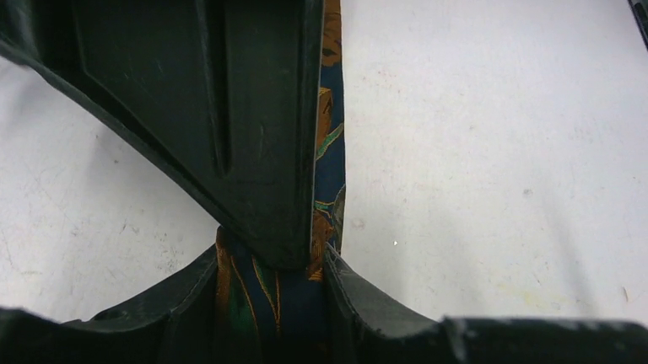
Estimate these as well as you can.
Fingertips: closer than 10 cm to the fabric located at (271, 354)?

Yes.

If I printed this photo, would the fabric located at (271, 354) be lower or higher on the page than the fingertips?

Lower.

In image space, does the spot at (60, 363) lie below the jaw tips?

Yes.

